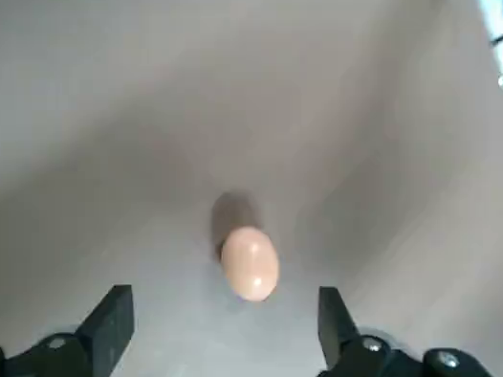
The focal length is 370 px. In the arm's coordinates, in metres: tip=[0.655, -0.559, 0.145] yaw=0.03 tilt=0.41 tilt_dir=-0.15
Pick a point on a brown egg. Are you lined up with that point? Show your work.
Brown egg: pixel (249, 257)
Going straight down, the gripper lands at: (167, 210)
Error right in the picture ≈ 0.046 m
Error up in the picture ≈ -0.027 m
Picture right, in the arm's axes = (cos(yaw), sin(yaw)) = (cos(0.03), sin(0.03)) = (1.000, 0.030)
Picture up, in the arm's axes = (-sin(yaw), cos(yaw)) = (-0.030, 1.000)
Move = error right × picture right + error up × picture up = 0.046 × (1.000, 0.030) + (-0.027) × (-0.030, 1.000) = (0.047, -0.026) m
Target = tip + move = (0.655, -0.559) + (0.047, -0.026) = (0.702, -0.585) m
Distance to move = √(0.047² + (-0.026)²) = 0.054 m
Lined up (within 0.02 m)? 0.054 ≥ 0.02, so no
